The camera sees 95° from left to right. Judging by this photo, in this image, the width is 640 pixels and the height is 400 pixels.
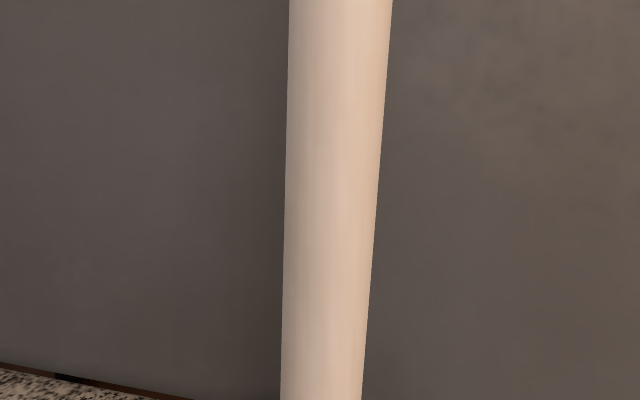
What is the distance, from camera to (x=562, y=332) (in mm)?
350

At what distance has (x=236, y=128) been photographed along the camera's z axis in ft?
1.23

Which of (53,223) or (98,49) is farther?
(53,223)

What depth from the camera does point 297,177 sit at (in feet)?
0.64

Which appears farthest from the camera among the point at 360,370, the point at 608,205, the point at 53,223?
the point at 53,223

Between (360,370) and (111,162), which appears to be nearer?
(360,370)

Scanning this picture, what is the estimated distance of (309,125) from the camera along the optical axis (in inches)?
7.18

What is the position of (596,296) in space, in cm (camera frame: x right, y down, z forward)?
(31.7, 11.1, 33.7)

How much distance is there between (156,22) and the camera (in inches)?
14.57

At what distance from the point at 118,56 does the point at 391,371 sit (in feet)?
1.82

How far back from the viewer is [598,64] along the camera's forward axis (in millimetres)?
300

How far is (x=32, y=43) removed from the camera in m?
0.40

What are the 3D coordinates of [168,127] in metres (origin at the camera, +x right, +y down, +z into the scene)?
(-0.202, -0.097, 0.391)

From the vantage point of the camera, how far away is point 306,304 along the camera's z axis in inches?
8.00

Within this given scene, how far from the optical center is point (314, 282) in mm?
199

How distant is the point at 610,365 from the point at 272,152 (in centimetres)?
47.9

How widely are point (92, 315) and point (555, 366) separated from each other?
0.66 m

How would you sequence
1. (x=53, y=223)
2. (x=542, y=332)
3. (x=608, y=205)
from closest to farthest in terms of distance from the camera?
(x=608, y=205) → (x=542, y=332) → (x=53, y=223)

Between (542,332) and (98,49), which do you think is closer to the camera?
(542,332)

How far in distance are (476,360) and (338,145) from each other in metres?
0.36

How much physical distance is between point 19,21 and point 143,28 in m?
0.19

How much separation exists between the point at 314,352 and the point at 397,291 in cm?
19.7

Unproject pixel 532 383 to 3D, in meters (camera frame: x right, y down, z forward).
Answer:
(0.265, 0.229, 0.366)
